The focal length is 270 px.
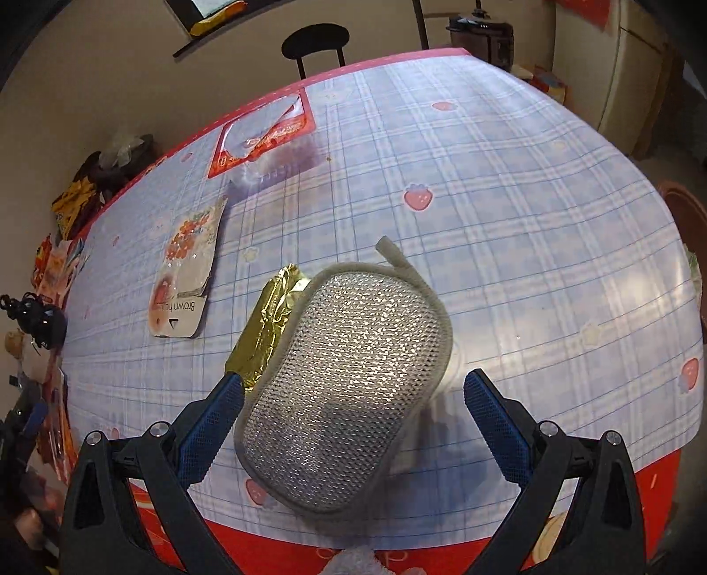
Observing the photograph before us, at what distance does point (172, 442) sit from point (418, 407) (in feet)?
0.382

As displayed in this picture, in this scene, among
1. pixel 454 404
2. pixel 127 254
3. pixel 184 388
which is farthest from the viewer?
pixel 127 254

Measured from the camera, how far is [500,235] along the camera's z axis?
186 mm

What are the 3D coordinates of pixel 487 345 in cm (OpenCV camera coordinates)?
(9.0, 3.4, 16.3)

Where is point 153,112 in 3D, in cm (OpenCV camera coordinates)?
(-93.8, -86.2, 80.0)

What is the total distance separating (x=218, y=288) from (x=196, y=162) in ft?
0.951

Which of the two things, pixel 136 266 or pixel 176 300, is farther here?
pixel 136 266

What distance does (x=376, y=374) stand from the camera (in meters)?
0.139

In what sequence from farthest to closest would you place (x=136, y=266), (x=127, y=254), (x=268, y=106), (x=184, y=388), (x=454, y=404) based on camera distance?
1. (x=127, y=254)
2. (x=136, y=266)
3. (x=268, y=106)
4. (x=184, y=388)
5. (x=454, y=404)

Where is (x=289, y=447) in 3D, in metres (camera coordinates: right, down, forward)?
(-0.034, 0.084, 0.130)

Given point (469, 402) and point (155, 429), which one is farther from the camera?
point (469, 402)

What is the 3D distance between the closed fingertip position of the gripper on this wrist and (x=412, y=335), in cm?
3.8

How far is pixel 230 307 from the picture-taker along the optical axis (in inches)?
9.17

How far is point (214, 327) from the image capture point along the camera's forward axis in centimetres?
23.1

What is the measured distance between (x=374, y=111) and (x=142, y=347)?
410 millimetres

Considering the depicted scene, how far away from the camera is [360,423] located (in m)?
0.130

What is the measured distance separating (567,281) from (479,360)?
0.310ft

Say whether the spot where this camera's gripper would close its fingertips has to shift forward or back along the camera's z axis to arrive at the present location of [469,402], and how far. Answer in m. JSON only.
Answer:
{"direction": "back", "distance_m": 0.026}

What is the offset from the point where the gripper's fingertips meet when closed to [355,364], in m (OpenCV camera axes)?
(0.001, 0.001, 0.013)

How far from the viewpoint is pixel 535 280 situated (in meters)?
0.166

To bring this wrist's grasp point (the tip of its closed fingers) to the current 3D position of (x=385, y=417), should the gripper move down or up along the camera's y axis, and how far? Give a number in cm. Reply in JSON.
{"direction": "down", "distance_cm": 2.7}

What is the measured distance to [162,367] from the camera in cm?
23.4

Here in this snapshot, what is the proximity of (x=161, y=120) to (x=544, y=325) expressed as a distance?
152.6 centimetres

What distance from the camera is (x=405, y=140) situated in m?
0.250

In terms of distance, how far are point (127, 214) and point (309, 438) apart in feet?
1.955

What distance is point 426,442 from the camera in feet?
0.495

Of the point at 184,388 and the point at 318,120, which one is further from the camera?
the point at 318,120
